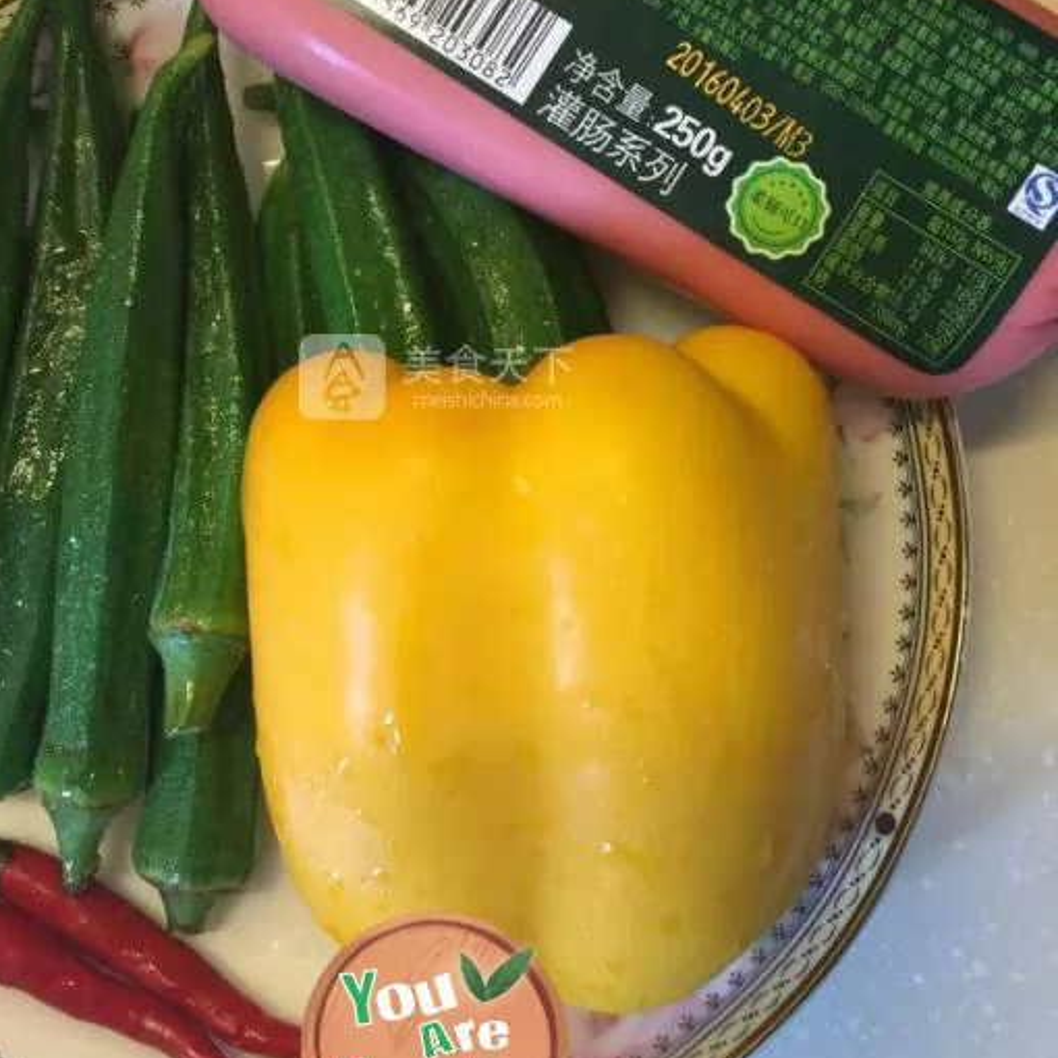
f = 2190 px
Can the hand, opened 5cm, get around the yellow bell pepper @ column 557, row 652?
a) Yes b) No
b) No
